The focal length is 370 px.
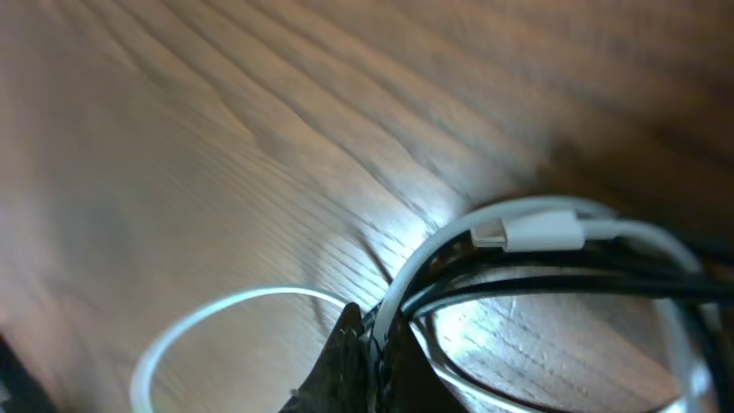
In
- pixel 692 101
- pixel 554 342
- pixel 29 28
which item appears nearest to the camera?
pixel 692 101

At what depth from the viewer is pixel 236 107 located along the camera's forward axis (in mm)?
156

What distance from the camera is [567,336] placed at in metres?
0.106

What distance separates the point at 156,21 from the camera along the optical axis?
17.1 cm

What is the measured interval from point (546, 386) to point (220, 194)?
148 millimetres

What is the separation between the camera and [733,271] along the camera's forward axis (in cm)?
8.4

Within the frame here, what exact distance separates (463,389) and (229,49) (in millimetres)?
156

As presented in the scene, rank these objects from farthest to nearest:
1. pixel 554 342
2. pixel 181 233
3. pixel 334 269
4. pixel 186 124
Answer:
pixel 181 233
pixel 186 124
pixel 334 269
pixel 554 342

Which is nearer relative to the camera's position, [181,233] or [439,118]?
[439,118]

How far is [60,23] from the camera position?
0.215 meters

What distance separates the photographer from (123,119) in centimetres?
20.2

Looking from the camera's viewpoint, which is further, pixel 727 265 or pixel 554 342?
pixel 554 342

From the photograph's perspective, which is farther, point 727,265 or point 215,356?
point 215,356

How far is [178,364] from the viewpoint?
0.226 m

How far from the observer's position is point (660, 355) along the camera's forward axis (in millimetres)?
95

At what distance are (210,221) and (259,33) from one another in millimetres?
90

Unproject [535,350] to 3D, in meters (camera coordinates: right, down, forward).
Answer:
(0.052, 0.044, 0.112)

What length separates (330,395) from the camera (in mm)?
56

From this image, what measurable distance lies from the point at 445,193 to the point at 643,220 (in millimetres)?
51

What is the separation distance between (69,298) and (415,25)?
1.106 feet

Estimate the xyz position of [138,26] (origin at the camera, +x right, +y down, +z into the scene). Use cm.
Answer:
(-10.9, -8.6, 17.9)

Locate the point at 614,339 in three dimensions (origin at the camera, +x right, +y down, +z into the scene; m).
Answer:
(0.068, 0.036, 0.100)

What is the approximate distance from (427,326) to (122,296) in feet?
0.717
